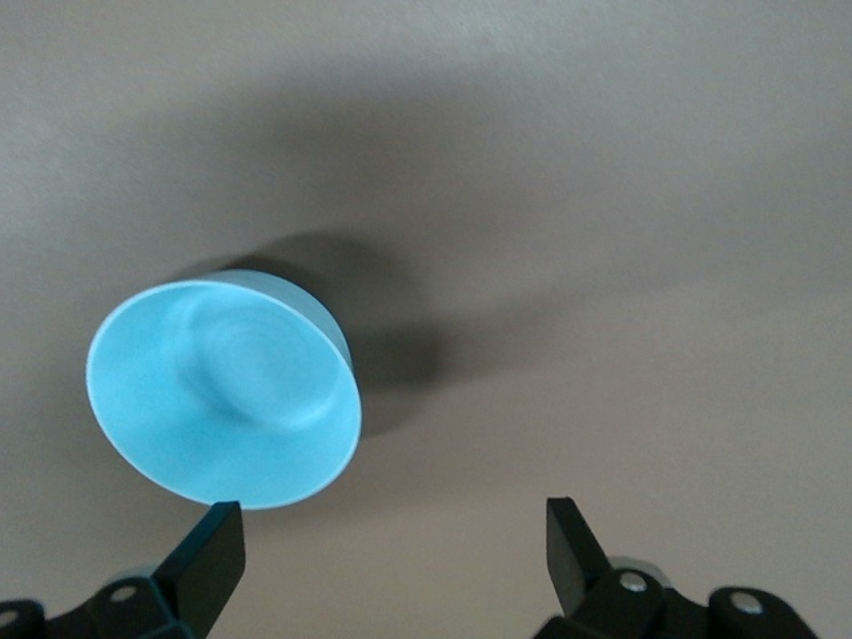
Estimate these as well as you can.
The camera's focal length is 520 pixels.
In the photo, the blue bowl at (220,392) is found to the left of the gripper.
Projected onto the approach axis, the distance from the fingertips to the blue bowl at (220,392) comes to 11.9cm.
